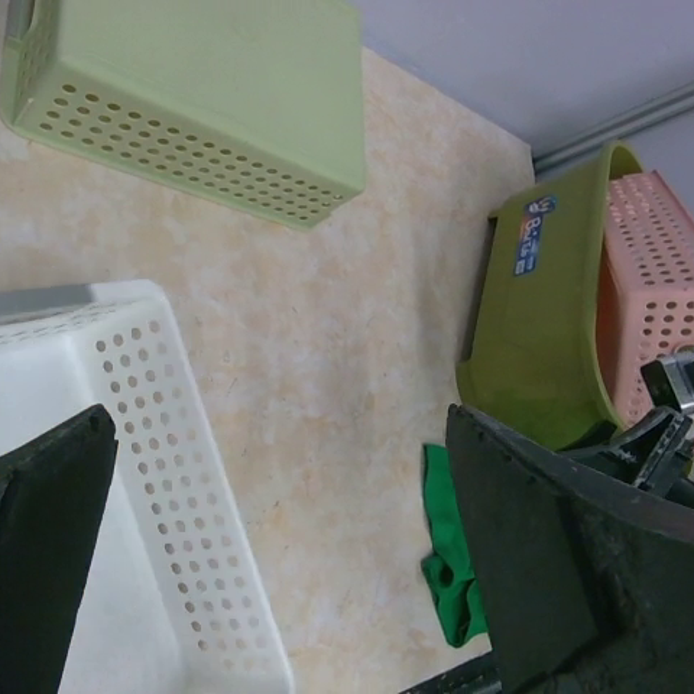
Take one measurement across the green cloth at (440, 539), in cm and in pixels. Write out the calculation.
Actual span ≈ 18.7 cm
Endpoints: (423, 463), (465, 642)
Span in the image = √((465 - 423)² + (642 - 463)²) = 184 px
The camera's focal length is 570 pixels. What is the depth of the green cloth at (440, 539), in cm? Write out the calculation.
Distance from the camera = focal length · actual span / span in the image = 570 · 18.7 / 184 = 57.9 cm
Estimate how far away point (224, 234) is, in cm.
49.1
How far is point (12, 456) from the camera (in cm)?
10.8
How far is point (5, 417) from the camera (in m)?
0.338
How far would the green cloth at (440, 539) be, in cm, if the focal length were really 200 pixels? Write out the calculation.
Distance from the camera = focal length · actual span / span in the image = 200 · 18.7 / 184 = 20.3 cm
